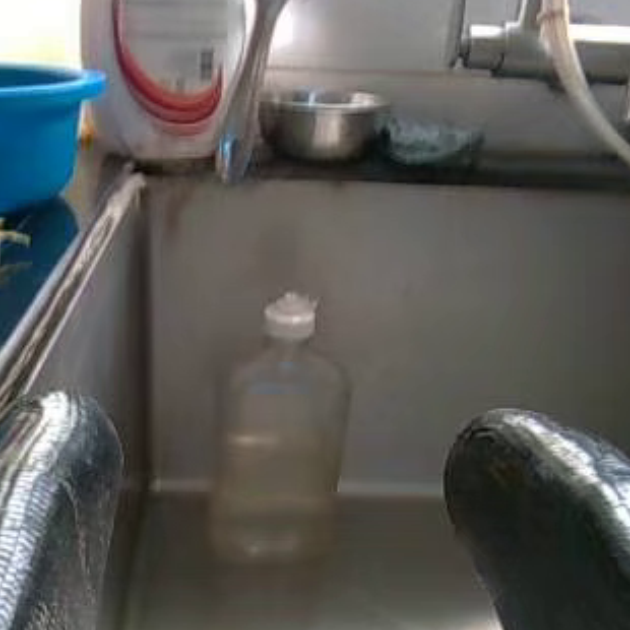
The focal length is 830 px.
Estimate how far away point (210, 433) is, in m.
0.567
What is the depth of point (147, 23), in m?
0.456
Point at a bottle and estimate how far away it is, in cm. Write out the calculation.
Position in the image: (283, 409)
Edge pixels: (221, 422), (343, 436)
Apparent span = √((343 - 221)² + (436 - 422)²) = 123 px
Real span ≈ 7.7 cm
Depth = focal length × real span / apparent span = 830 × 7.7 / 123 = 52.0 cm
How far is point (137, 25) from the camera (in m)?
0.456
